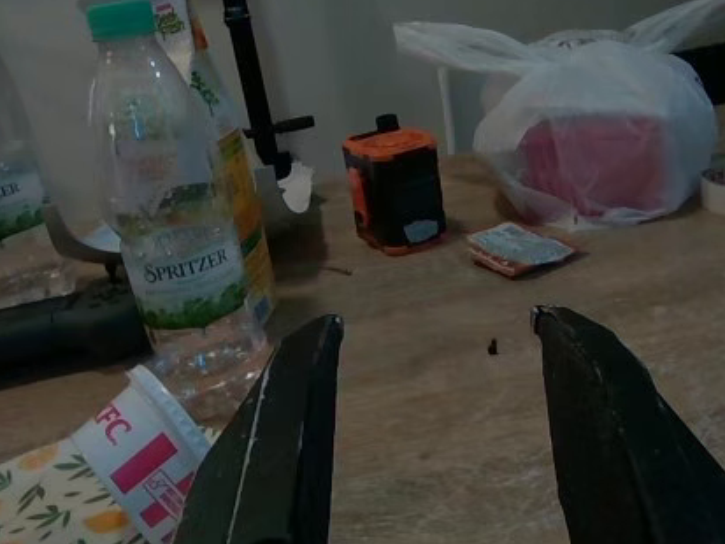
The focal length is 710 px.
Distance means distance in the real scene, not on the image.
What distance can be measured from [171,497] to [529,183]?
1.081 ft

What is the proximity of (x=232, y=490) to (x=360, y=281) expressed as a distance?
38.4 centimetres

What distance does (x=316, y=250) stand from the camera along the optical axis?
20.29 inches

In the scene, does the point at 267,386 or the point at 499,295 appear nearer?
the point at 267,386

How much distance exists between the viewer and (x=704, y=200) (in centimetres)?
47.4

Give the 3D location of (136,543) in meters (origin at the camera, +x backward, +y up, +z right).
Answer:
(-0.267, -0.100, -0.084)

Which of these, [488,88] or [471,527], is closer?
[471,527]

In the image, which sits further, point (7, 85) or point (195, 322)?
point (7, 85)

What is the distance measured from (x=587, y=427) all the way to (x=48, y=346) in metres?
0.371

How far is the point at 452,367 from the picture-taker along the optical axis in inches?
13.65

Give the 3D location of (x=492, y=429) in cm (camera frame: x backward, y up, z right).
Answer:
(-29.9, -6.6, 5.5)

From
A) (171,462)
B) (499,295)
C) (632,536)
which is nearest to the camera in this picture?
(632,536)

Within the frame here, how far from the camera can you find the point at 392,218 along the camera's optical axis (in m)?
0.474

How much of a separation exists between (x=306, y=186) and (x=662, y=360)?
0.309 metres

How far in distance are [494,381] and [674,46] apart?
347 mm

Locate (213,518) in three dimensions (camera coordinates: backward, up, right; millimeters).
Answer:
(-70, -24, -15)

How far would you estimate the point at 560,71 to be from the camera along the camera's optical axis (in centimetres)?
49.3

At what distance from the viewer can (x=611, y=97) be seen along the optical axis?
462 millimetres

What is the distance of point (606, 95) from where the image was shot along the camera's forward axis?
46.3 cm

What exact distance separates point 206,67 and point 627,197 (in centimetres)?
28.7

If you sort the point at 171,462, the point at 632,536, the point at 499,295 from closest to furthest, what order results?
1. the point at 632,536
2. the point at 171,462
3. the point at 499,295

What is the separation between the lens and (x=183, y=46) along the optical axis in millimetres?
347

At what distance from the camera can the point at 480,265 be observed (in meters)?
0.447
